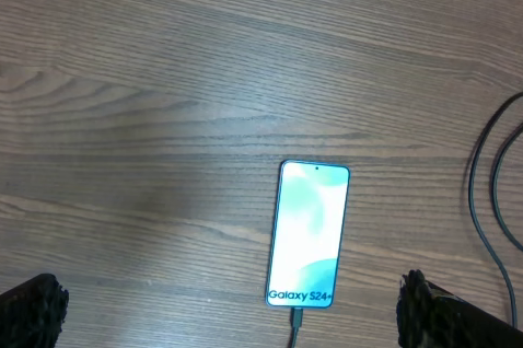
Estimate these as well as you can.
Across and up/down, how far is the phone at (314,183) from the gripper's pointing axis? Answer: Right by 8.2 centimeters; down by 10.5 centimeters
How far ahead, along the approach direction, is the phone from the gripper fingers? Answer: 25.8 centimeters
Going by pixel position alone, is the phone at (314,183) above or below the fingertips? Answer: Above
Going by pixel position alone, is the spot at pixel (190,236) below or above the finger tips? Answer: Above
